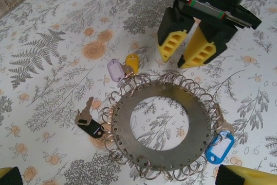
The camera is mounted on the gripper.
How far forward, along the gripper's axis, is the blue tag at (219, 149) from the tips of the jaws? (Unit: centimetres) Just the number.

14.1

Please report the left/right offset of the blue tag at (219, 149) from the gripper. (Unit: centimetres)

right 13.6

